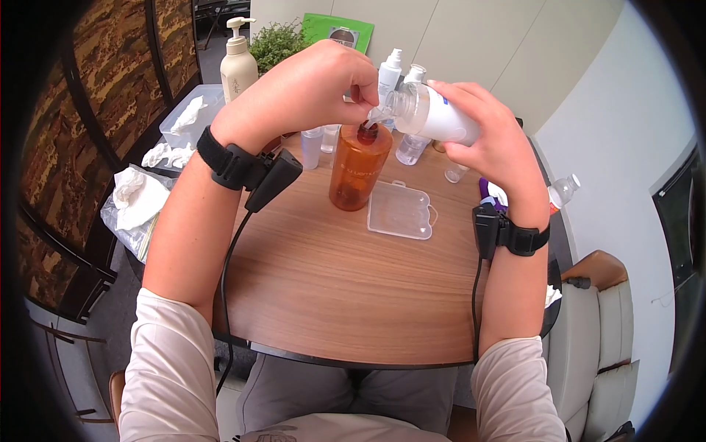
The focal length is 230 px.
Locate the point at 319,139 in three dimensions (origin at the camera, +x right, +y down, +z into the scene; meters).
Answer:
(-0.068, -0.131, 0.346)

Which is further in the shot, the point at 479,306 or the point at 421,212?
the point at 421,212

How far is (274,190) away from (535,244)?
29.6 centimetres

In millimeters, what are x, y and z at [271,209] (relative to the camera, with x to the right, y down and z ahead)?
(-148, -20, 350)

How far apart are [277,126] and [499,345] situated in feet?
1.25

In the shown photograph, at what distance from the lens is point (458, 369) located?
421 mm

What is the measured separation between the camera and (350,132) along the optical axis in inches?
10.40

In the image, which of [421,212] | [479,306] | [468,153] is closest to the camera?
[468,153]

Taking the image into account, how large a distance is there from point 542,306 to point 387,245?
267 millimetres

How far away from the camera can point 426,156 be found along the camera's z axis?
49.3cm

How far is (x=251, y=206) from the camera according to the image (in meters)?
0.22

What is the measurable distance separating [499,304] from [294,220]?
1.092 feet

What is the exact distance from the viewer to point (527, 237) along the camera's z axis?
0.676 ft

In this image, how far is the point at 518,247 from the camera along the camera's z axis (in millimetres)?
218

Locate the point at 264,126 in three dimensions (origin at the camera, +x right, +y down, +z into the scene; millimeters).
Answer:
(-78, -75, 157)

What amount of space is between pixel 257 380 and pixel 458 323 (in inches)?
15.23

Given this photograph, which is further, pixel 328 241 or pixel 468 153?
pixel 328 241

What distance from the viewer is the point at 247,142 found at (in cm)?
15.8

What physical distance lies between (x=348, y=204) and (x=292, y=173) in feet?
0.55

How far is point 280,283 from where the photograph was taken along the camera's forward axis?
0.973 feet

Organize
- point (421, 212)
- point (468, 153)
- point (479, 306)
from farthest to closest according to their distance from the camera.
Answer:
point (421, 212)
point (479, 306)
point (468, 153)

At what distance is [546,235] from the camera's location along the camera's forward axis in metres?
0.21
